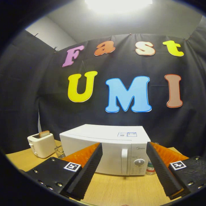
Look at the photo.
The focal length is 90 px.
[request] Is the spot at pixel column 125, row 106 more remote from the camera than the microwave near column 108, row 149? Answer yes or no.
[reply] yes
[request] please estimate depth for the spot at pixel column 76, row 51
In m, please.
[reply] Approximately 0.940 metres.
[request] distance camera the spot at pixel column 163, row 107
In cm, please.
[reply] 55.4 centimetres or so.
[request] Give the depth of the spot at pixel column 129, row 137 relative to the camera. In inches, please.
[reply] Depth: 13.5 inches.
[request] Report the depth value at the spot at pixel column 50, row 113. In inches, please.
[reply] I'd say 35.2 inches.
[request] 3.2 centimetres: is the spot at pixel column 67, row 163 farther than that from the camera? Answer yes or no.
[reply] yes
